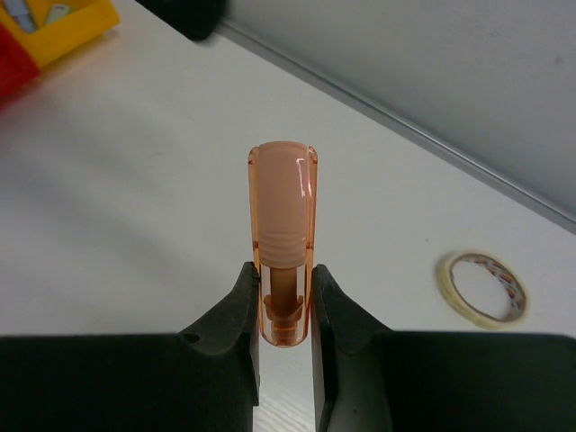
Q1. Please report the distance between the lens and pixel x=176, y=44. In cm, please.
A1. 47 cm

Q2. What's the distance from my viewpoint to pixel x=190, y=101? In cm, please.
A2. 43 cm

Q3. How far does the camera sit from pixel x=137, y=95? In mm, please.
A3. 420 mm

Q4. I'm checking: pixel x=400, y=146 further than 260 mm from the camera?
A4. Yes

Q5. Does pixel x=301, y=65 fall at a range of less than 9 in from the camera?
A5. No

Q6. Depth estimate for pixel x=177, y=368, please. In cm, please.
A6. 4 cm

